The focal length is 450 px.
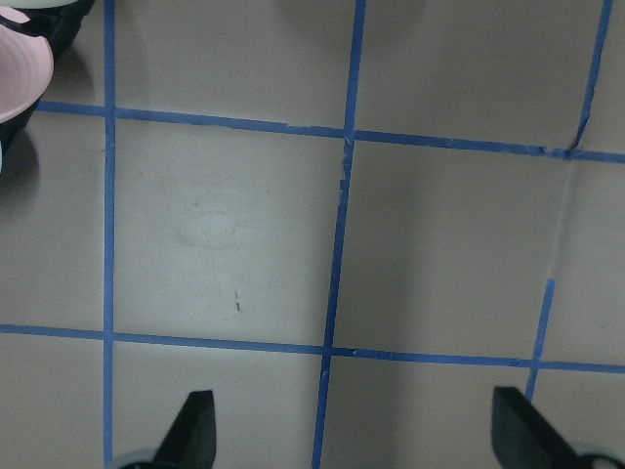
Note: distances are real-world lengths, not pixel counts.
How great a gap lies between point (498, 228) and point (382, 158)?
0.147 meters

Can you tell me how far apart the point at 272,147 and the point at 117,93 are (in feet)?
0.525

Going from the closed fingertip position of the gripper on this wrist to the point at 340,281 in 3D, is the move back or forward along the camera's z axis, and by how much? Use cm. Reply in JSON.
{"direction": "forward", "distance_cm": 33.3}

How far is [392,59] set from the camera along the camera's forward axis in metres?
0.447

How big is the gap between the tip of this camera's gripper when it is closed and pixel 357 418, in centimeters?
40.1

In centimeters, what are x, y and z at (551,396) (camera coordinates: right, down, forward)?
(27.8, 18.8, 53.2)

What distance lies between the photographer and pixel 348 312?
1.643 feet

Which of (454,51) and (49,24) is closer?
(49,24)

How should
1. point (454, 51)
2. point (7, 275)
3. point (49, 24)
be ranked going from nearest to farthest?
point (49, 24), point (454, 51), point (7, 275)

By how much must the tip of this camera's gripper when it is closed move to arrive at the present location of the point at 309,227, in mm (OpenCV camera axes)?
(-19, -67, 319)

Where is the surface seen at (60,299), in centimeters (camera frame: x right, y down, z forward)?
(-27.4, 6.8, 48.5)

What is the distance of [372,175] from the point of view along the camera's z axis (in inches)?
18.52

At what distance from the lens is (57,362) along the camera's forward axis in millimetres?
500

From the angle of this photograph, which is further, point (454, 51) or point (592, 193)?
point (592, 193)

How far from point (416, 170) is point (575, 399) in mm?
336

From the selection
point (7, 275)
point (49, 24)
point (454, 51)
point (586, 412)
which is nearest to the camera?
point (49, 24)

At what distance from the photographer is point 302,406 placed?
1.715 feet

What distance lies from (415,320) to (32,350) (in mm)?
424

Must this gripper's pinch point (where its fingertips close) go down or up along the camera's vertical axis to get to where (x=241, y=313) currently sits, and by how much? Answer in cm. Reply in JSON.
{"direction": "down", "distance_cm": 2.7}

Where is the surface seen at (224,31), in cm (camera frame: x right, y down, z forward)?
(-8.8, -19.7, 43.7)

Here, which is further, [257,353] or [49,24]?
[257,353]

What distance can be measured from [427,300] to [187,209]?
0.276 meters

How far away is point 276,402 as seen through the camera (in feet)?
1.706

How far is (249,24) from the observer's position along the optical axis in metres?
0.436

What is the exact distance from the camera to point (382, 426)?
53.2 cm

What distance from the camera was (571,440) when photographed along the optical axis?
1.790 feet

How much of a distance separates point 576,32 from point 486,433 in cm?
45.0
